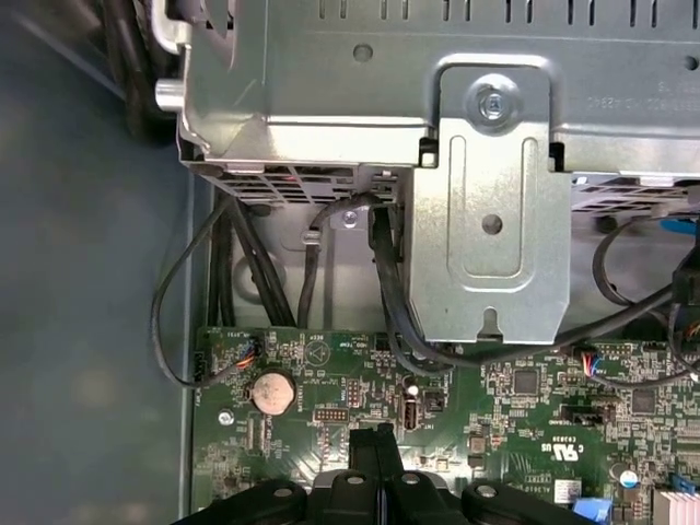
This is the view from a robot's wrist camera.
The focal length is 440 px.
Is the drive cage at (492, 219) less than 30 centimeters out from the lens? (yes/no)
Yes

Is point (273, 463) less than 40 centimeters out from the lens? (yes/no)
Yes

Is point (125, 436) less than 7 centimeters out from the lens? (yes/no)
No

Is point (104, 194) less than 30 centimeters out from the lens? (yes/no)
Yes

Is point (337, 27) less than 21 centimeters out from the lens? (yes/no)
Yes

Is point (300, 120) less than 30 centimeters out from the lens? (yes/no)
Yes

